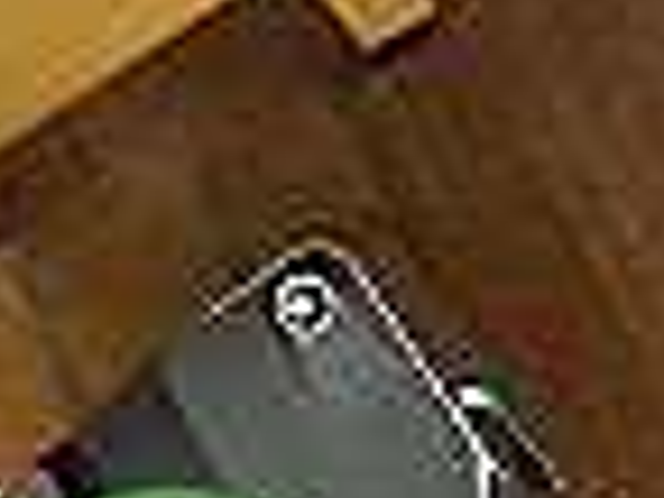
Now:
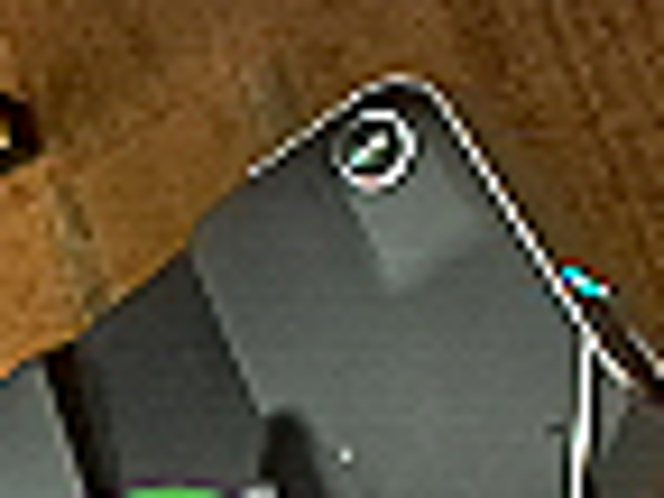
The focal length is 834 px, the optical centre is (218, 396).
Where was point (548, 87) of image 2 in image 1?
[433, 189]
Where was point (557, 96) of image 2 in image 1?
[441, 197]
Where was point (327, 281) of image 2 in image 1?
[279, 406]
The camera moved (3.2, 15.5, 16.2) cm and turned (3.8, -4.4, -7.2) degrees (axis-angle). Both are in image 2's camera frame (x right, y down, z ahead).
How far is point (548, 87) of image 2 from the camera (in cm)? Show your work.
Match in image 1: (433, 189)
Lens distortion: small
With the camera's turn undone = (433, 189) rotated by (-3.8, 4.4, 7.2) degrees = (521, 275)
Parallax in y = 275 - 87 = 188 px
Pixels from centre = 275 - 396 = -121 px
Depth = (focal length · move down - pixels from centre · move ahead) / parallax = (834 · 15.5 - (-121) · 16.2) / 188 = (12927 - (-1960.2)) / 188 = 14887.2 / 188 = 79.2 cm
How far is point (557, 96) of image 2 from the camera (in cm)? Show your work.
Match in image 1: (441, 197)
Lens distortion: small
With the camera's turn undone = (441, 197) rotated by (-3.8, 4.4, 7.2) degrees = (528, 284)
Parallax in y = 284 - 96 = 188 px
Pixels from centre = 284 - 396 = -112 px
Depth = (focal length · move down - pixels from centre · move ahead) / parallax = (834 · 15.5 - (-112) · 16.2) / 188 = (12927 - (-1814.4)) / 188 = 14741.4 / 188 = 78.4 cm
